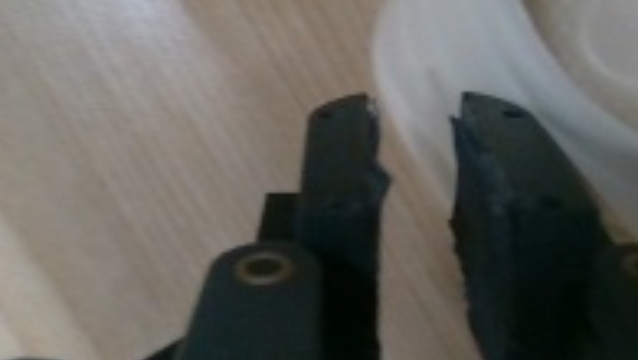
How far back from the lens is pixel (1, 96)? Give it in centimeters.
15.2 cm.
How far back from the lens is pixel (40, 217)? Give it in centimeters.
14.6 cm.
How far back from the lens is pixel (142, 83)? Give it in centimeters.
15.6 cm.
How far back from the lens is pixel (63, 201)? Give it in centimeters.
14.7 cm.
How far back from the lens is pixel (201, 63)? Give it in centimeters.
15.8 cm.
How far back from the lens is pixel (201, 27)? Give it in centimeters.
16.1 cm.
